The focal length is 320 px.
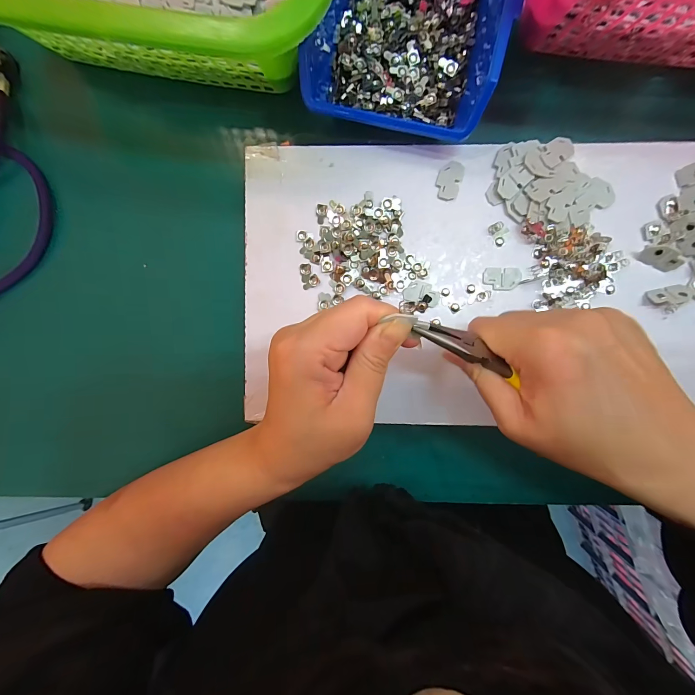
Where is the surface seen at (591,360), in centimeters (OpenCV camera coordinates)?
(11.4, 0.6, 14.9)

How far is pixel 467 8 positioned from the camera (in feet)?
0.740

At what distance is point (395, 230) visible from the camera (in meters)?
0.233

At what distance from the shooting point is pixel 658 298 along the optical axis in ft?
0.732

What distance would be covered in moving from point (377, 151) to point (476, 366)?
171mm

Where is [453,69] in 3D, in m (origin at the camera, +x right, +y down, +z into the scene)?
(0.075, -0.198, 0.227)

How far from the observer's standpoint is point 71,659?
18.5 cm

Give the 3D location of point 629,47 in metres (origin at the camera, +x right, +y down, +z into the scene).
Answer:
(0.196, -0.209, 0.222)

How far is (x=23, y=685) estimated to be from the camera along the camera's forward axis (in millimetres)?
167

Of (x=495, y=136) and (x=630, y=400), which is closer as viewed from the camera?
(x=630, y=400)

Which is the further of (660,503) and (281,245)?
(281,245)

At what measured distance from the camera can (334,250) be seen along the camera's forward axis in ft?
0.771

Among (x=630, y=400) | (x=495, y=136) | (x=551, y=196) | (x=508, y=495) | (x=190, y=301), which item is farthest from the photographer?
(x=190, y=301)

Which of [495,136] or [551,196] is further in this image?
[495,136]

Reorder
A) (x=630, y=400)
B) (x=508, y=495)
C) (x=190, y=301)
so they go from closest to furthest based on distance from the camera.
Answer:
(x=630, y=400), (x=508, y=495), (x=190, y=301)

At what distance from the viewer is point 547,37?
0.737ft

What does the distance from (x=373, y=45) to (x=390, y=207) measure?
11.7cm

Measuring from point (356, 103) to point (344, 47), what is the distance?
3.8cm

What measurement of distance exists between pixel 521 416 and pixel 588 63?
0.903 ft

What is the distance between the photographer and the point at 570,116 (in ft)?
0.877

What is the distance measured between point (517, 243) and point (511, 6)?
0.133 meters

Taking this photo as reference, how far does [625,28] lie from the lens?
0.201 m

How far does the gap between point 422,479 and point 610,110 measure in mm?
339
